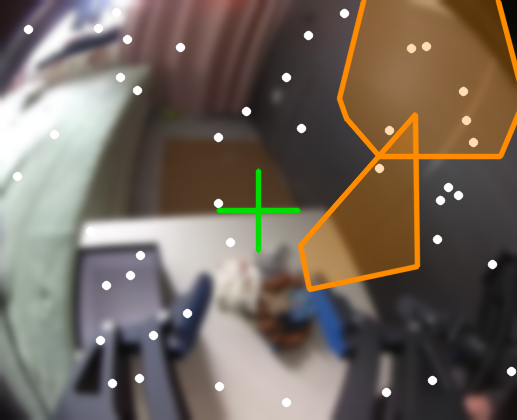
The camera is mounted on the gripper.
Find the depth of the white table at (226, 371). About 17.8 centimeters from the camera.
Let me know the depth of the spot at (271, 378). Approximately 18.4 centimeters.
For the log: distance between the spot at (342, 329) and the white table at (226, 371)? About 18.1 centimeters, straight-line.
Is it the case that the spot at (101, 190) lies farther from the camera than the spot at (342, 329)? yes
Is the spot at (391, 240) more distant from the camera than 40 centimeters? yes
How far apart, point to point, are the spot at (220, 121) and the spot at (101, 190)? It comes to 127.6 centimeters.
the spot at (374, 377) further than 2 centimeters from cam yes
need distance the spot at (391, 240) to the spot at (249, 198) Close to 66.7 centimeters.
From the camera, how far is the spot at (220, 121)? About 139.0 centimeters.
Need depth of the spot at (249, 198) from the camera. 97.6 centimeters.
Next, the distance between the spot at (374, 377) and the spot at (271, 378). Somewhere around 19.9 centimeters.
